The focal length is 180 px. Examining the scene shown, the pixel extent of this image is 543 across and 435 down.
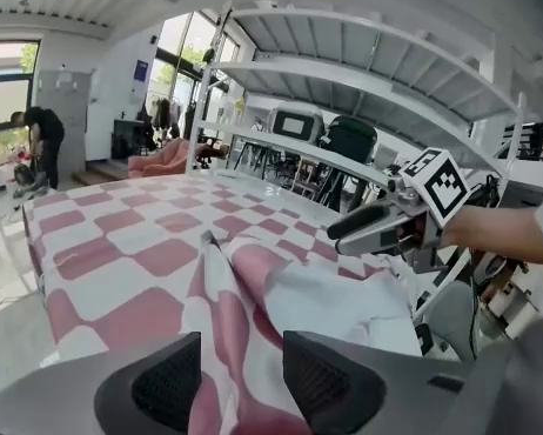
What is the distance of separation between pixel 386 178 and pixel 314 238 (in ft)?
2.39

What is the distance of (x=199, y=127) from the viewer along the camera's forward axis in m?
1.16

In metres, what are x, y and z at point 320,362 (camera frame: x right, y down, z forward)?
(0.022, 0.057, 0.057)

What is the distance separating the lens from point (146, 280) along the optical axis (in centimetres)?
16.7

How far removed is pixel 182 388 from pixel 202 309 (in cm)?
10.8

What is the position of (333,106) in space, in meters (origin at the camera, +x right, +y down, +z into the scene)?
(0.510, -0.896, 1.339)

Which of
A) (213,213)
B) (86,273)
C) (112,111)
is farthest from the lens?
(112,111)

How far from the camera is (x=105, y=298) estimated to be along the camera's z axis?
122 mm

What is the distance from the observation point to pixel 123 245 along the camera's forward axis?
8.00 inches

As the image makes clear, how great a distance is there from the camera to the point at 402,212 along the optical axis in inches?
8.63

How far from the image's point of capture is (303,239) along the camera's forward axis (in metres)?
0.43

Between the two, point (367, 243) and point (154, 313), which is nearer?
point (154, 313)

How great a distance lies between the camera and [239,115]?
3.888 ft

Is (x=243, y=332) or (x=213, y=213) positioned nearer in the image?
(x=243, y=332)

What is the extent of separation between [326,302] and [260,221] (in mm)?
266

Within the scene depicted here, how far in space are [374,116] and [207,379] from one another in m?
1.65

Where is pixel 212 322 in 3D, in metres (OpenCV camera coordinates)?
(-0.057, 0.103, 0.148)

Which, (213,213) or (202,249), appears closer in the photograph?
(202,249)

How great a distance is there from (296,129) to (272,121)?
0.549 feet

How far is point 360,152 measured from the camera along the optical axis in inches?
39.70

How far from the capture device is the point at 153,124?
348.1cm

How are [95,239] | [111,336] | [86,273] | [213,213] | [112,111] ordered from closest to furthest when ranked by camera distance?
[111,336]
[86,273]
[95,239]
[213,213]
[112,111]

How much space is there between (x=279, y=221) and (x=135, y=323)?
16.36 inches
